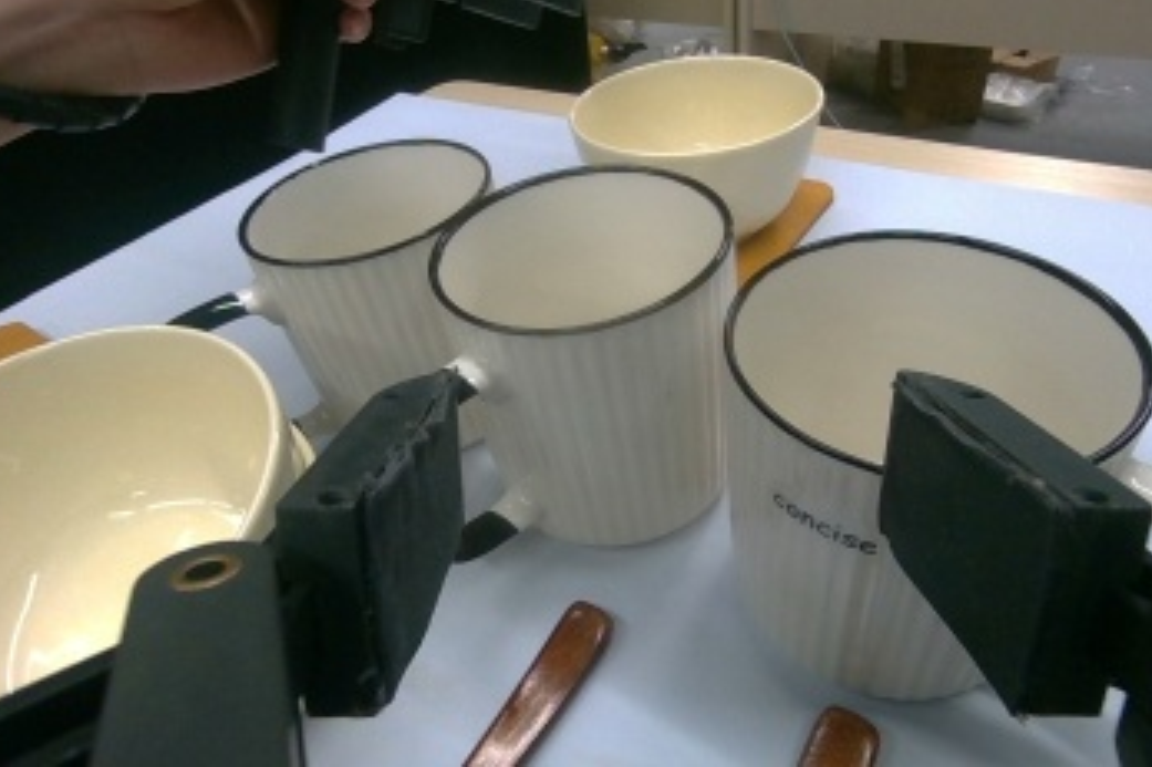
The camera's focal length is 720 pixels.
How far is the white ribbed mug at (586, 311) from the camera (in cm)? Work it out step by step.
Actual size ≈ 12.1 cm
Edges: (575, 171), (605, 541)
Apparent size = √((605 - 575)² + (541 - 171)²) = 371 px
Distance = focal length · actual size / apparent size = 720 · 12.1 / 371 = 23.5 cm
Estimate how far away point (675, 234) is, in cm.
23.3
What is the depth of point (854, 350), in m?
0.211
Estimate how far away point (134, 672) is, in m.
0.053
